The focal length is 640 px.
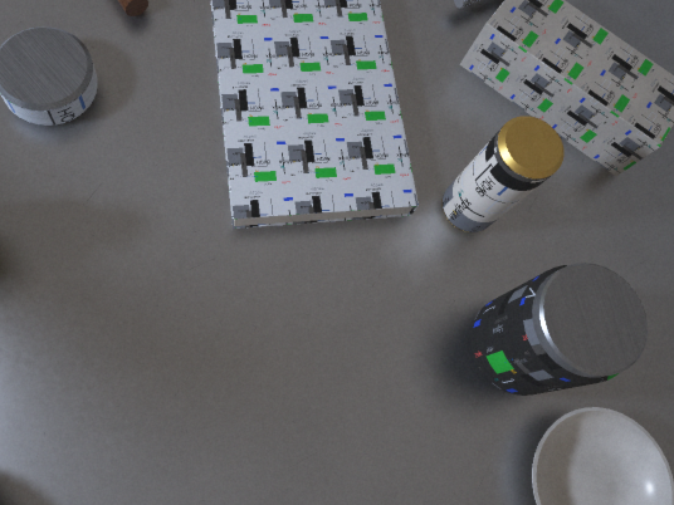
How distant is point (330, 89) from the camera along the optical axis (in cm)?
60.3

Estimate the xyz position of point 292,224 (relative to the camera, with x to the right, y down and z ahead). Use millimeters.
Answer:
(-41, -26, 583)

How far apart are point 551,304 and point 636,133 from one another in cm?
23.4

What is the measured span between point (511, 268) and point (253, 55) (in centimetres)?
31.3

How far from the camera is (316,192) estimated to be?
56.9 cm

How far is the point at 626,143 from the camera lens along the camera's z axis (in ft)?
2.038

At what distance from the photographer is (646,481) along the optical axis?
0.560m

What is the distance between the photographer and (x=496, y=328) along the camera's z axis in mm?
527

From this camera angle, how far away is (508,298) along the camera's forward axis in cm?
52.6

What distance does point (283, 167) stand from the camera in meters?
0.571

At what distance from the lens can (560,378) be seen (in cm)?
48.0

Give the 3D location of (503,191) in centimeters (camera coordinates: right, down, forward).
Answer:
(13.2, -4.9, 52.1)

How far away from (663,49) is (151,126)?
55.8 centimetres

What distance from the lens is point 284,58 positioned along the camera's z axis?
0.604 meters

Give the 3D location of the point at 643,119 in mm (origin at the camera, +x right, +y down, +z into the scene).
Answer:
(279, -122, 605)
